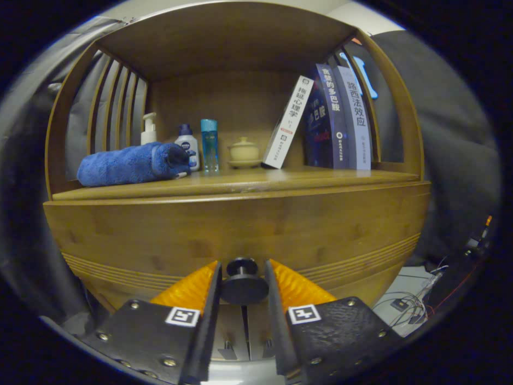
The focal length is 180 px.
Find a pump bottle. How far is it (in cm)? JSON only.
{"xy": [149, 129], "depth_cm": 38.1}
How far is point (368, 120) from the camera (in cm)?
25.5
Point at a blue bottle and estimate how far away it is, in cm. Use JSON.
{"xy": [209, 144], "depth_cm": 40.9}
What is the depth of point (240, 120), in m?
0.473
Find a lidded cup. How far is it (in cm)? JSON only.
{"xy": [245, 151], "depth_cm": 39.0}
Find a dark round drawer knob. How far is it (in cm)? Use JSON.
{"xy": [244, 285], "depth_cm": 10.7}
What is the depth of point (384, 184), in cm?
16.1
